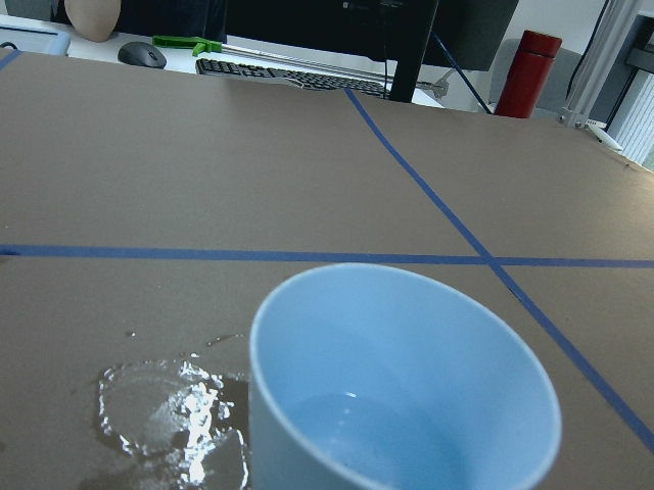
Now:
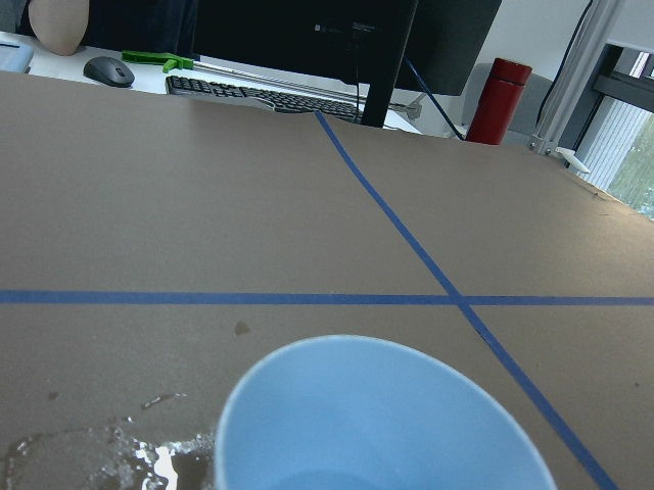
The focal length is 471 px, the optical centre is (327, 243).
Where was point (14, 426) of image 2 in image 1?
[99, 356]
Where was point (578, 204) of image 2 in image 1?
[609, 175]
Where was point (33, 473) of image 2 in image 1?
[119, 394]
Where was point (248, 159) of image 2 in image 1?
[283, 134]
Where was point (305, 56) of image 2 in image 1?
[333, 34]
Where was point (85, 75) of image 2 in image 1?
[119, 59]
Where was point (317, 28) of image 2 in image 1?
[345, 5]
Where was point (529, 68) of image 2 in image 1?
[559, 40]
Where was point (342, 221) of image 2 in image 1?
[376, 189]
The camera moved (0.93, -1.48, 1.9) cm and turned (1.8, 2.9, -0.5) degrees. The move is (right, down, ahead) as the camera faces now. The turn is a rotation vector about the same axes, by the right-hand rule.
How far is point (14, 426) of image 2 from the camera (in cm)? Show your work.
Match in image 1: (99, 356)
Lens distortion: small
Corrected for the turn = (99, 356) rotated by (-1.8, -2.9, 0.5) degrees = (66, 373)
Shift in y = 373 − 426 = -53 px
Pixels from centre = 373 − 243 = 130 px
Depth = (focal length × move down − pixels from centre × move ahead) / shift = (471 × (-1.48) − 130 × 1.9) / (-53) = (-697.08 − 247) / (-53) = -944.08 / (-53) = 17.8 cm
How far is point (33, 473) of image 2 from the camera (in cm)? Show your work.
Match in image 1: (119, 394)
Lens distortion: small
Corrected for the turn = (119, 394) rotated by (-1.8, -2.9, 0.5) degrees = (86, 412)
Shift in y = 412 − 473 = -61 px
Pixels from centre = 412 − 243 = 169 px
Depth = (focal length × move down − pixels from centre × move ahead) / shift = (471 × (-1.48) − 169 × 1.9) / (-61) = (-697.08 − 321.1) / (-61) = -1018.18 / (-61) = 16.7 cm
